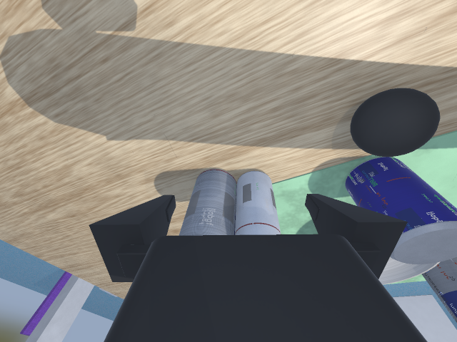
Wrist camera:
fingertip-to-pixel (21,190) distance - 44.3 centimetres
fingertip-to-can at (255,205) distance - 7.8 centimetres
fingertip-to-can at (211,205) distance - 8.2 centimetres
